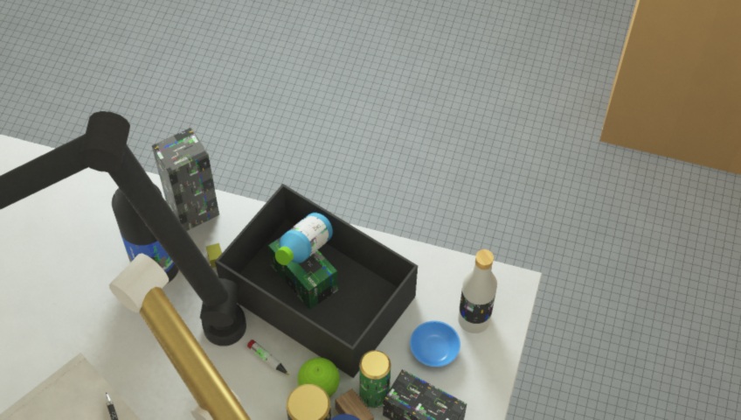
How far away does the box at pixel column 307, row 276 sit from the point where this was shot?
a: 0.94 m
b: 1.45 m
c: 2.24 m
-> c
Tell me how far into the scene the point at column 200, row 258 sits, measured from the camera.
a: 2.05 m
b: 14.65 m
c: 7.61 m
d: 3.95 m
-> a
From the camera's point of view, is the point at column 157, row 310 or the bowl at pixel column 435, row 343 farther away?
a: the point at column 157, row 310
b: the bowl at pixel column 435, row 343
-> b
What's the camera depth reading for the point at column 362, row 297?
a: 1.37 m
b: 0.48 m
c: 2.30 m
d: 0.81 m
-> c
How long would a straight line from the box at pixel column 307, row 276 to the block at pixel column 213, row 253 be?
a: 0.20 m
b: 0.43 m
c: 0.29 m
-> a
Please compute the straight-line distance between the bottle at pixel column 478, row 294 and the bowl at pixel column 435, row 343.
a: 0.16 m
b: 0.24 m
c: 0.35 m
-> a
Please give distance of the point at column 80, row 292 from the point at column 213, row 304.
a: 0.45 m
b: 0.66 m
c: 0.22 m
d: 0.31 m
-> d
